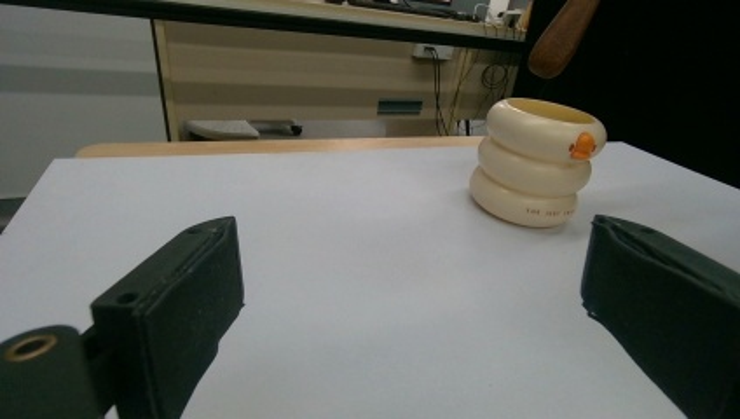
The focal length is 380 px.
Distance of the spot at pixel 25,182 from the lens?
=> 1178mm
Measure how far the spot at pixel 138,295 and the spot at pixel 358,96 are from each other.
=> 1557mm
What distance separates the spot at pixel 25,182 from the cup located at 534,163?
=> 1493mm
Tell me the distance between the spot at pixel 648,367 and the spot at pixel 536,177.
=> 263mm
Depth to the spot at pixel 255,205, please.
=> 324mm
